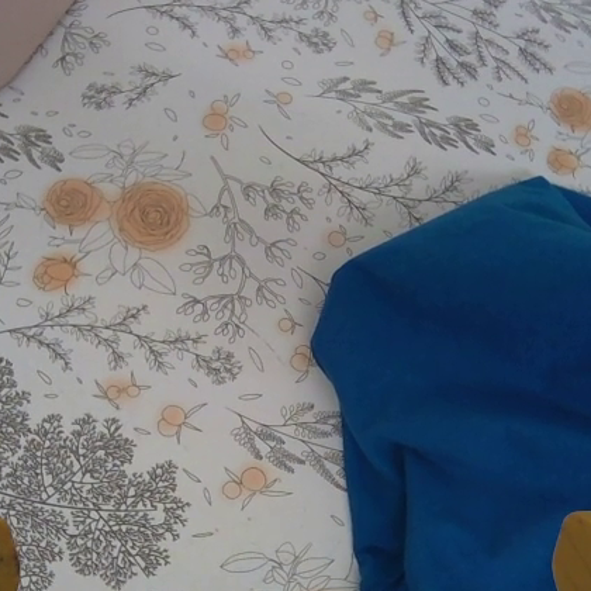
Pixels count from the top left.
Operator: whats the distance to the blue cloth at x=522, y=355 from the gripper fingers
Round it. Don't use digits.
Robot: seven inches
